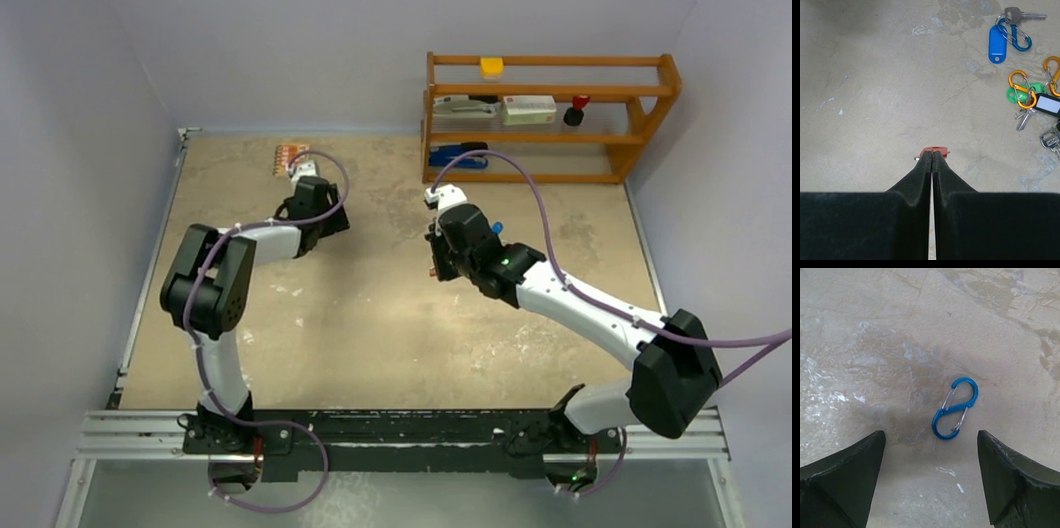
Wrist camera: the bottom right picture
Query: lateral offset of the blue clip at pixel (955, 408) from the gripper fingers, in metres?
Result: Right by 0.019 m.
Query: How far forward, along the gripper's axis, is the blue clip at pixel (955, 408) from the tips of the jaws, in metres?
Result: 0.024 m.
